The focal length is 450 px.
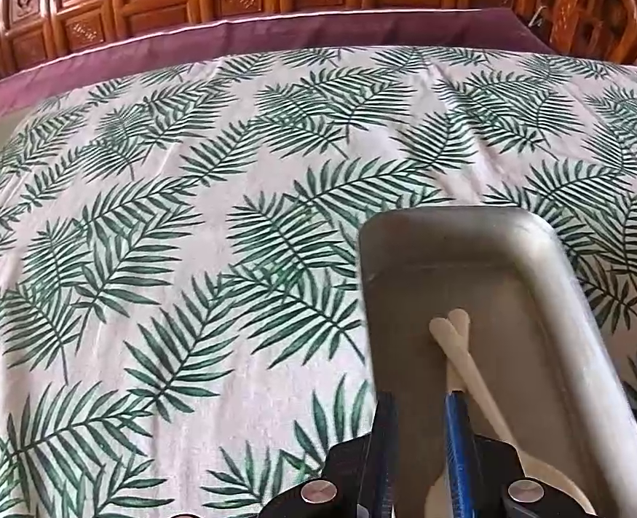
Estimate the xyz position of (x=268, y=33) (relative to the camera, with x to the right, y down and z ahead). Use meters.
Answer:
(-0.141, -0.525, 0.958)

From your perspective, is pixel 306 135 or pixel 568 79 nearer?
pixel 306 135

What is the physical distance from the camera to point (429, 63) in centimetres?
54.1

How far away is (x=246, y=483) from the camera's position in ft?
0.705

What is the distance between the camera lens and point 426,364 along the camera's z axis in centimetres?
25.2

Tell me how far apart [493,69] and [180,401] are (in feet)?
1.771

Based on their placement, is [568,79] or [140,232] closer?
[140,232]

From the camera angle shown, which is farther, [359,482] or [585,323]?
[585,323]

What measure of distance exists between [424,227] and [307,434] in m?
0.142

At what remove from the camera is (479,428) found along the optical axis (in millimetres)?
218

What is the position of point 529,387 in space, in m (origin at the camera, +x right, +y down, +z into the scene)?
(0.123, 0.076, 0.235)

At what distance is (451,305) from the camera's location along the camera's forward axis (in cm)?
27.7

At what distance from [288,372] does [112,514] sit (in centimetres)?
13.8

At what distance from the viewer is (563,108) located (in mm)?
463

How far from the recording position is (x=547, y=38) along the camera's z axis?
92.2cm

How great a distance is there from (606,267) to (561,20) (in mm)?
869

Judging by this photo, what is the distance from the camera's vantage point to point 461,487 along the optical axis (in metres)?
0.075
